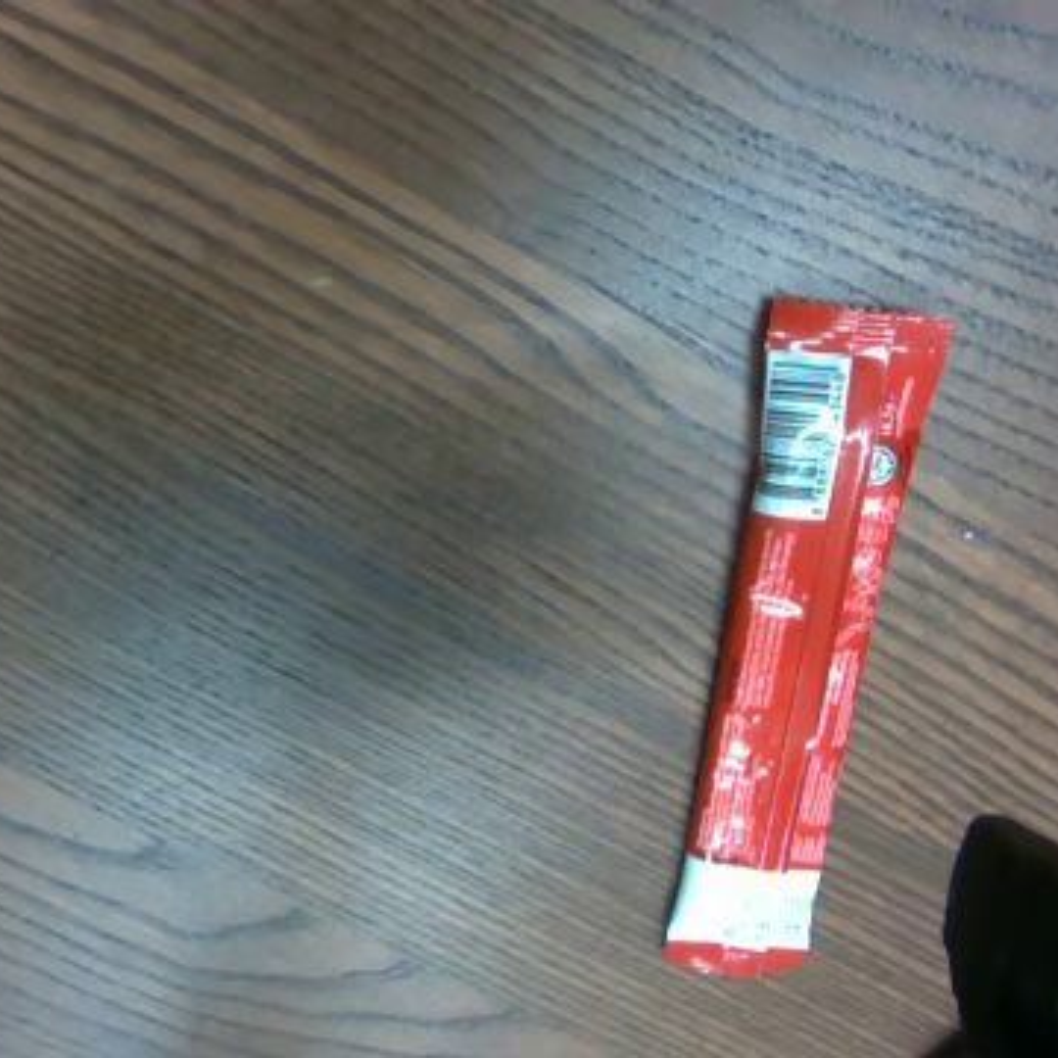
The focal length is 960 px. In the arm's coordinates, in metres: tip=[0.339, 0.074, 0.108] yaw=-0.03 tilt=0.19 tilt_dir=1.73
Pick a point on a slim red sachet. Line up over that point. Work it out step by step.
Slim red sachet: at (853, 357)
Where the gripper would land: (447, 542)
Error right in the image ≈ 0.079 m
Error up in the image ≈ 0.041 m
Image right, in the arm's axes = (cos(yaw), sin(yaw)) = (cos(-0.03), sin(-0.03)) = (1.000, -0.030)
Image up, in the arm's axes = (-sin(yaw), cos(yaw)) = (0.030, 1.000)
Move = error right × image right + error up × image up = 0.079 × (1.000, -0.030) + 0.041 × (0.030, 1.000) = (0.080, 0.039) m
Goal = tip + move = (0.339, 0.074) + (0.080, 0.039) = (0.419, 0.113) m
Length of the move = √(0.080² + 0.039²) = 0.089 m
Lined up already (within 0.02 m)? 0.089 ≥ 0.02, so no
